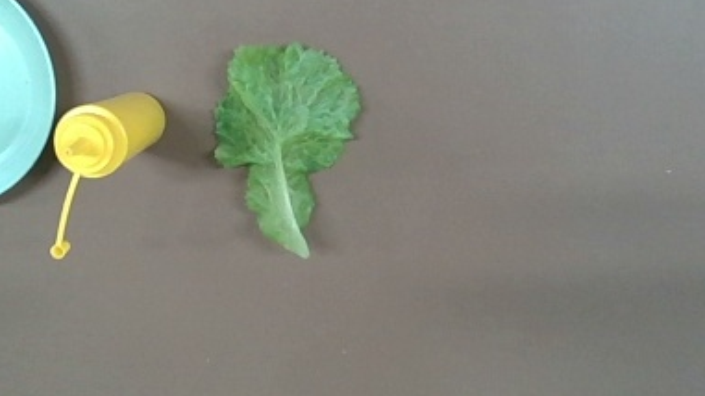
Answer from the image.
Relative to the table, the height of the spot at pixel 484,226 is 0.000 meters.
